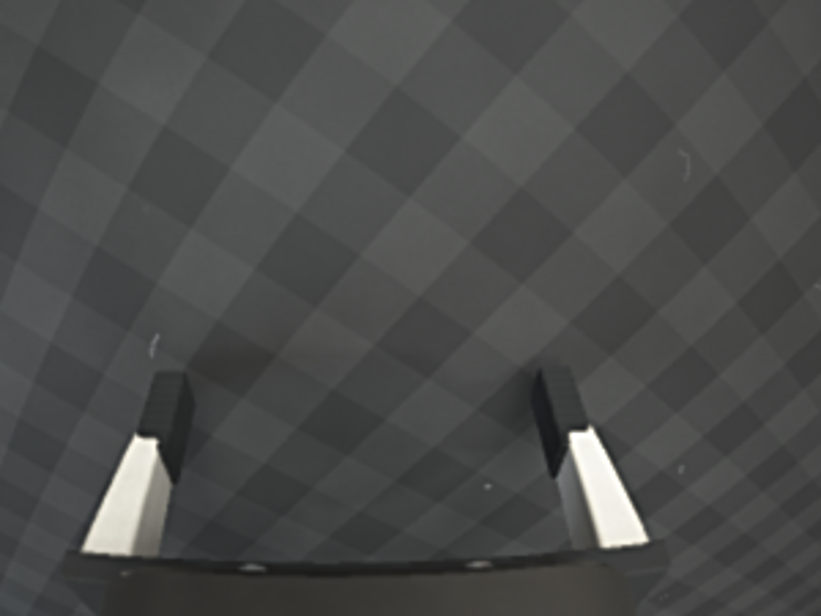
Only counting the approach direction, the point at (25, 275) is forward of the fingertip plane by 0.8 cm.
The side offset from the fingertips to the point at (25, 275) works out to 7.8 cm to the left.
